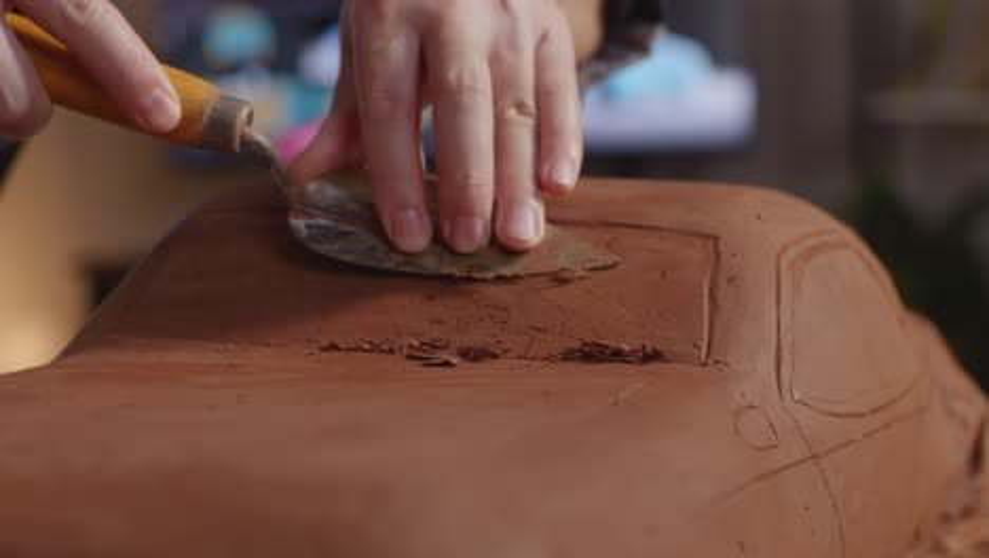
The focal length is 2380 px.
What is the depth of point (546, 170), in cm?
68.1
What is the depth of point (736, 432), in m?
0.586
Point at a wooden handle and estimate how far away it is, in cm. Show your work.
Position in the image: (104, 106)
Edge pixels: (7, 22), (237, 134)
Span in the image = sqrt((237 - 7)**2 + (134 - 22)**2) = 256 px
Physical span ~ 7.2 cm
Depth = focal length * physical span / span in the image = 2380 * 7.2 / 256 = 66.9 cm
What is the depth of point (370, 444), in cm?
54.4
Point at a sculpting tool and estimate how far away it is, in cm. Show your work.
Position in the image: (311, 203)
Edge pixels: (7, 22), (607, 267)
Span in the image = sqrt((607 - 7)**2 + (267 - 22)**2) = 648 px
Physical span ~ 18.5 cm
Depth = focal length * physical span / span in the image = 2380 * 18.5 / 648 = 67.9 cm
